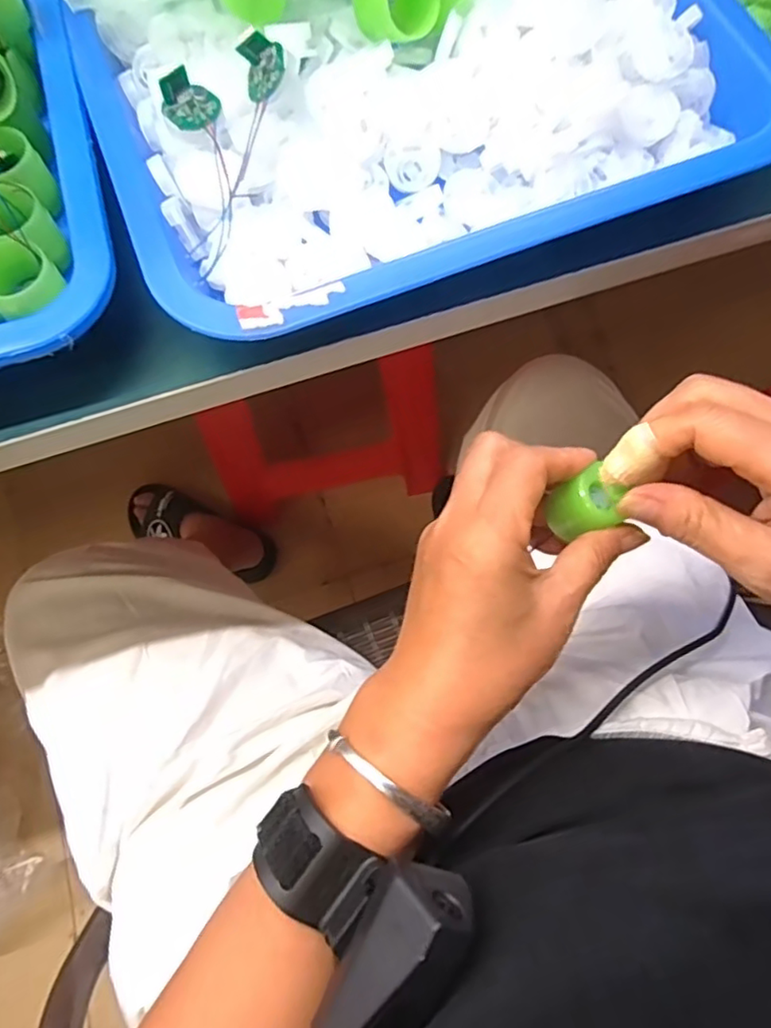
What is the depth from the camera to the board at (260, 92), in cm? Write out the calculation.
Opposite edges: (276, 41), (205, 278)
True size across the line of sight ≈ 10.8 cm
Size in pixels = √((276 − 205)² + (278 − 41)²) = 247 px
Focal length ≈ 610 px
Distance from the camera = focal length × true size ÷ size in pixels = 610 × 10.8 ÷ 247 = 26.7 cm
